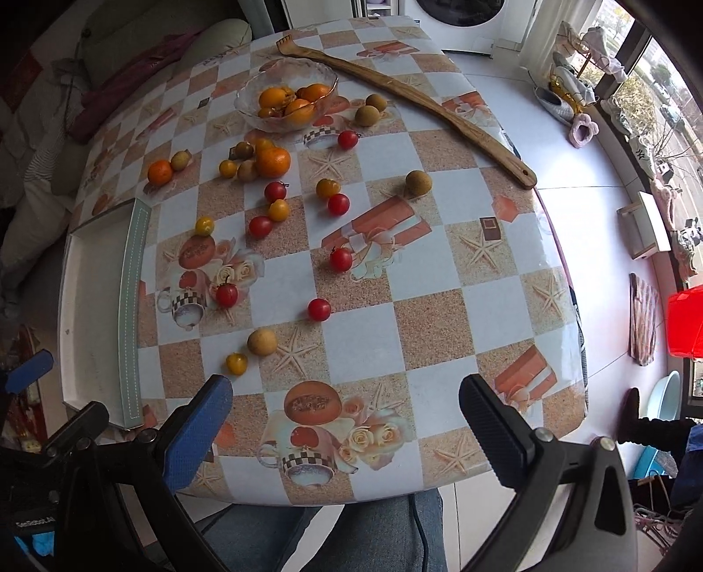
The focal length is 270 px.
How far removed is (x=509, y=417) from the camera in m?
0.07

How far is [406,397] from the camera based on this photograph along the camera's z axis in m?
0.22

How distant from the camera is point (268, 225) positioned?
0.808ft

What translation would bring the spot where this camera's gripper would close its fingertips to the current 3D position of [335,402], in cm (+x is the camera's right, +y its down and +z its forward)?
(-1.0, 5.3, 9.8)

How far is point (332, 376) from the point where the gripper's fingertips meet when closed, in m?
0.11

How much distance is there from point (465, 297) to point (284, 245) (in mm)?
177

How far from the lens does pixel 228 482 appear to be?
217 millimetres

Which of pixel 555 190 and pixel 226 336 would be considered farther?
pixel 555 190

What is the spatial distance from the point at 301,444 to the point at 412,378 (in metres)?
0.12

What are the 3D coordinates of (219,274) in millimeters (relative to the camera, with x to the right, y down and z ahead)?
(-130, -27, 258)

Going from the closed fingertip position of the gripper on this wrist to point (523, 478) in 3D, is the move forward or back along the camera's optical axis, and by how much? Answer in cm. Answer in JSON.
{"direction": "back", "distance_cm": 7.8}

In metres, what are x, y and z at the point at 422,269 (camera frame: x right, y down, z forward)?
(0.071, -0.028, 0.239)

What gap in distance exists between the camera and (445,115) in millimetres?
252

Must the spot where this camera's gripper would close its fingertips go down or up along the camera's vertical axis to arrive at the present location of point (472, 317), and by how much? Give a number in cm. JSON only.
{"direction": "up", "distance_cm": 2.2}

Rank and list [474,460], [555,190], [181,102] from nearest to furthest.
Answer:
1. [474,460]
2. [181,102]
3. [555,190]

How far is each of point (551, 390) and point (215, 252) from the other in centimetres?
37.6

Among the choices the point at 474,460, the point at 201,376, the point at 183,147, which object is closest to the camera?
the point at 474,460

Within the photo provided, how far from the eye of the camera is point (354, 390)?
0.746 ft

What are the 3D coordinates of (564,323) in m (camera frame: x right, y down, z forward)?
(0.225, 0.023, 0.209)

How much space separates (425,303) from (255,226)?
6.85 inches

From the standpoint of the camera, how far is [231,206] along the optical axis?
0.27 metres

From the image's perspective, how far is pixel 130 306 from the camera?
246 millimetres

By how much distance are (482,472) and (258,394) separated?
0.752 ft

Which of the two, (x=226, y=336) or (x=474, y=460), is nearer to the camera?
(x=474, y=460)

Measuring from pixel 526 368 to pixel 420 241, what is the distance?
0.527 ft

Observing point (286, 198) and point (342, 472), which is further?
point (286, 198)

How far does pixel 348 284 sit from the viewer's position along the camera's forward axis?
244 mm
